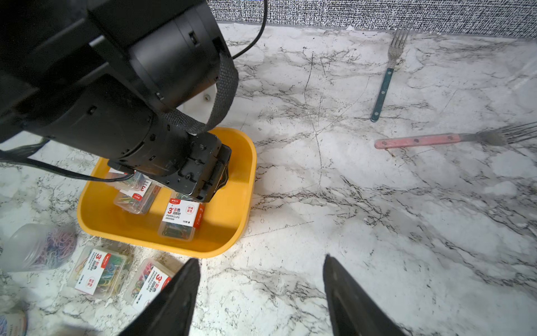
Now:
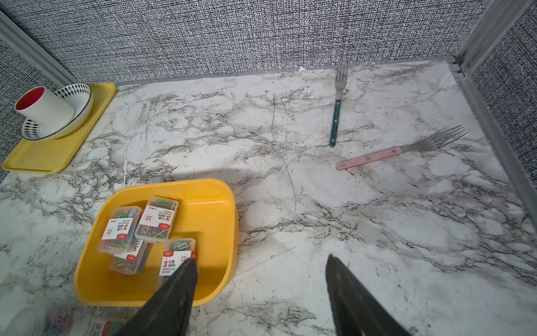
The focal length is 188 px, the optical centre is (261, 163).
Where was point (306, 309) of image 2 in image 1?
[317, 287]
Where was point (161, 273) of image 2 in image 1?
[164, 219]
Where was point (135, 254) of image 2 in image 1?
[142, 194]
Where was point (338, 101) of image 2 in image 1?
[390, 70]
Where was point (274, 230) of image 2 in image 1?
[292, 199]
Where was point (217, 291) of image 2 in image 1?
[222, 249]
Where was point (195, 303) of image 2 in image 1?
[200, 255]
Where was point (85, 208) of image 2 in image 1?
hidden
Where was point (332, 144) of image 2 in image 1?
[374, 119]
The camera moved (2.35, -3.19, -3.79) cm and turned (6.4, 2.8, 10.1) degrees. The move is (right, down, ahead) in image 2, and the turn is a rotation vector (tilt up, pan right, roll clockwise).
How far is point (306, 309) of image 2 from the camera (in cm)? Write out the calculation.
In image 1: (317, 287)
Lens distortion: small, but non-square pixels can throw off triangulation
Estimated depth ~ 26.7 cm
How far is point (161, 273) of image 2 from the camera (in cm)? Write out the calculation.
In image 1: (164, 219)
Lens distortion: small, but non-square pixels can throw off triangulation
Estimated depth ~ 29.4 cm
